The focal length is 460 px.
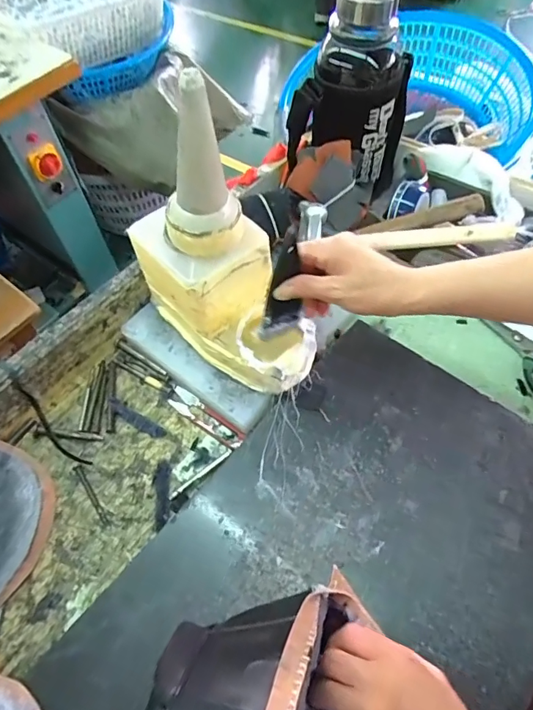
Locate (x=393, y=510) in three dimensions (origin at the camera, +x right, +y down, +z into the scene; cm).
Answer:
(11.7, 14.3, 42.6)

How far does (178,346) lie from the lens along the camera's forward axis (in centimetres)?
53.5

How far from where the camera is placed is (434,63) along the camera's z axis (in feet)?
3.599

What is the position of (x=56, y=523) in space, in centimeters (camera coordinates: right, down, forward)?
(-21.2, 17.1, 46.9)

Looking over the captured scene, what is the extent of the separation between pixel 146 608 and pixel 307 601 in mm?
154

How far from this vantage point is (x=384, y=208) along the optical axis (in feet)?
1.979

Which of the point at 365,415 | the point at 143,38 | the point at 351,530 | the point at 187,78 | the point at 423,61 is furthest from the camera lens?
the point at 143,38

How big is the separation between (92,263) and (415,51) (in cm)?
103.3

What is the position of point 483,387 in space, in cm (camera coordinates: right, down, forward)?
(24.2, 3.6, 51.7)

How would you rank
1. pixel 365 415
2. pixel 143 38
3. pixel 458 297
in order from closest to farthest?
pixel 458 297, pixel 365 415, pixel 143 38

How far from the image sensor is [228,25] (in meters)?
2.250

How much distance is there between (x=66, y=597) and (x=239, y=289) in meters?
0.336

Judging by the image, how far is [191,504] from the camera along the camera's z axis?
45.3 centimetres

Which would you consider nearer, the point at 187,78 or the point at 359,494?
the point at 187,78

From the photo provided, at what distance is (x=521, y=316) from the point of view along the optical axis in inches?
14.24

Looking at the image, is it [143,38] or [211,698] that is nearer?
[211,698]

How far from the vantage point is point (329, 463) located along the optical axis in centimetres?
45.5

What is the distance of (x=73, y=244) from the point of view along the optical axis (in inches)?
52.24

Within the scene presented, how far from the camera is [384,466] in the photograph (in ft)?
1.475

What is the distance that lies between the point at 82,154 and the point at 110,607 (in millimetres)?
1277

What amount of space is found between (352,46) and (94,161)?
1019 millimetres

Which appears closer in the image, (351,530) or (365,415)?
(351,530)

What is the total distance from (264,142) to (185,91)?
185.9 cm
